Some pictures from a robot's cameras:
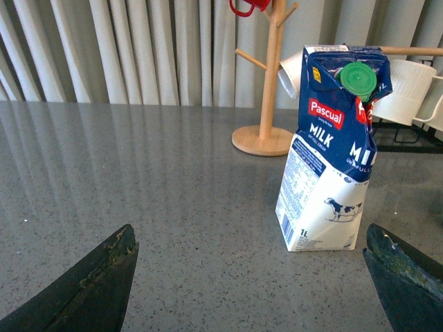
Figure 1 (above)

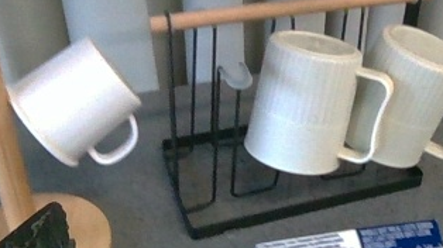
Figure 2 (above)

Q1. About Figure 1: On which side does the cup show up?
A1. right

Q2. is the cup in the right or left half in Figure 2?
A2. left

